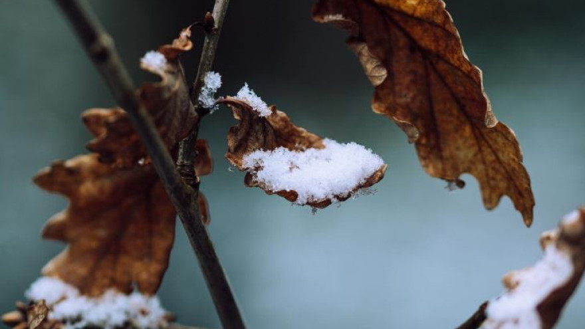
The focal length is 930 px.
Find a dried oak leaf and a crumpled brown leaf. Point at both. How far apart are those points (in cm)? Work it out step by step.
Dried oak leaf: at (272, 139), depth ≈ 25.1 cm
Crumpled brown leaf: at (122, 192), depth ≈ 24.4 cm
Gap across the image ≈ 4.2 cm
Depth gap = 25.1 − 24.4 = 0.7 cm
Distance = √(gap across the image² + depth gap²) = √(4.2² + 0.7²) = 4.3 cm
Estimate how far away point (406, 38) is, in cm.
26.3
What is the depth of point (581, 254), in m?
0.184
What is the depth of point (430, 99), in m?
0.268
